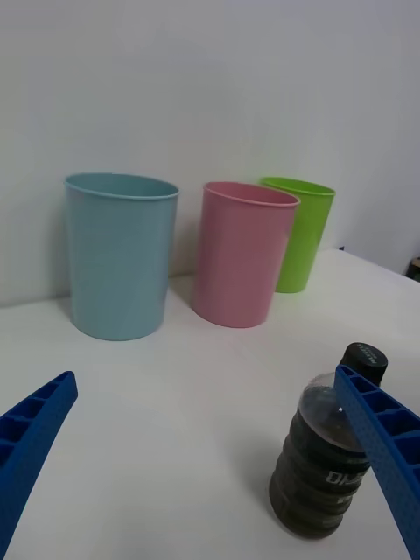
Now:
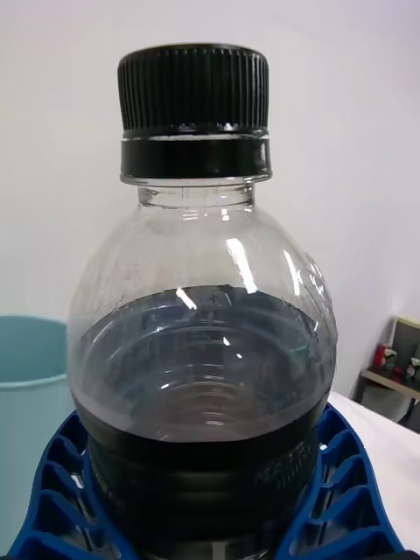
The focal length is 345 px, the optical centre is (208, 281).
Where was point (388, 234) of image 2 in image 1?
out of view
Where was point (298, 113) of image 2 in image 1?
out of view
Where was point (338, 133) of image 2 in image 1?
out of view
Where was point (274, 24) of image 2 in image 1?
out of view
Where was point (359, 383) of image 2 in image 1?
[409, 268]
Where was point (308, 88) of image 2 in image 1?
out of view
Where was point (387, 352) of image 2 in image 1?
out of view
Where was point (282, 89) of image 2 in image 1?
out of view
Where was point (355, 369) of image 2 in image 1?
[405, 256]
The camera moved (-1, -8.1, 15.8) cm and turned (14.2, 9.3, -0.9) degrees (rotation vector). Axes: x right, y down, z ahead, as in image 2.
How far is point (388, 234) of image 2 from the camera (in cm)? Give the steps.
In image 1: out of view, so can't triangulate
Estimated depth: about 124.5 cm
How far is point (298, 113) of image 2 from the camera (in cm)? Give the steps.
In image 1: out of view, so can't triangulate
Estimated depth: about 69.8 cm
